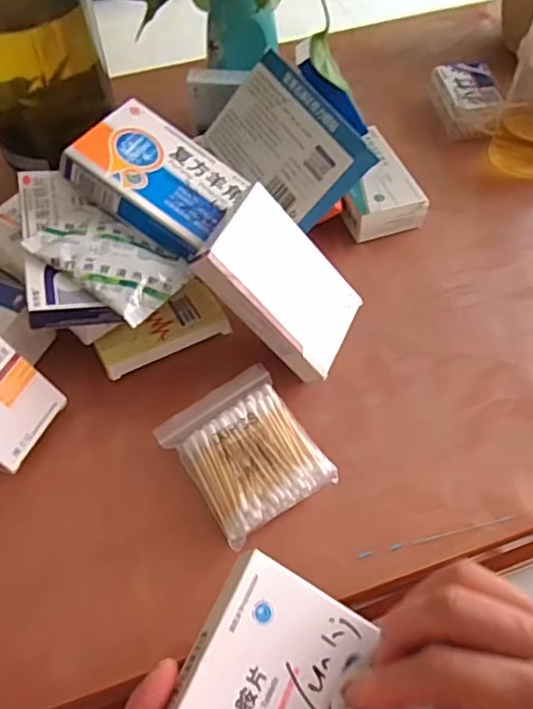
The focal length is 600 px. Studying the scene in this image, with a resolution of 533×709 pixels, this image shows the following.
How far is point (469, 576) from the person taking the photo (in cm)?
24.0

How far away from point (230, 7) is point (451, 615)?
0.495 meters

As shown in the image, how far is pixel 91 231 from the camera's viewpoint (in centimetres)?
41.0

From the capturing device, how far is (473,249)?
52.0cm

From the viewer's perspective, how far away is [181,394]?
43.2 centimetres

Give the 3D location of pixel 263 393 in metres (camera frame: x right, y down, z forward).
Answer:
(-0.002, 0.026, 0.407)

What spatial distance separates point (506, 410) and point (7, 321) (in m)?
0.349

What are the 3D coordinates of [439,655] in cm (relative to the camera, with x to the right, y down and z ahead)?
(6.4, 11.1, 21.9)

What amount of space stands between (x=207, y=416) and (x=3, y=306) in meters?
0.161

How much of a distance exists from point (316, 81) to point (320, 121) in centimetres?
4.8

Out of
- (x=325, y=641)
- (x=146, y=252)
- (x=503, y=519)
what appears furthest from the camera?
(x=146, y=252)

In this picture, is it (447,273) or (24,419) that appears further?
(447,273)

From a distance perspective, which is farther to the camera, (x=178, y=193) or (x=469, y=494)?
(x=178, y=193)

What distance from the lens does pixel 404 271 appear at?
19.69 inches

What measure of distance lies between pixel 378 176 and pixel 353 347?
165 mm

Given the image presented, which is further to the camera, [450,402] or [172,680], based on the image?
[450,402]

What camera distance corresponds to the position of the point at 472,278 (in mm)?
493

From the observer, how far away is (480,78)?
60.2 centimetres

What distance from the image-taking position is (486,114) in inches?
23.22

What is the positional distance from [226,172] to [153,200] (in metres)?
0.067

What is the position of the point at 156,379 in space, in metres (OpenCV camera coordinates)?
(-0.081, 0.018, 0.436)

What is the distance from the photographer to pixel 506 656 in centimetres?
21.2

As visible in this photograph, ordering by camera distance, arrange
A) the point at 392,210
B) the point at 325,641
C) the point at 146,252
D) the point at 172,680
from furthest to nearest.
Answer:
the point at 392,210 → the point at 146,252 → the point at 325,641 → the point at 172,680
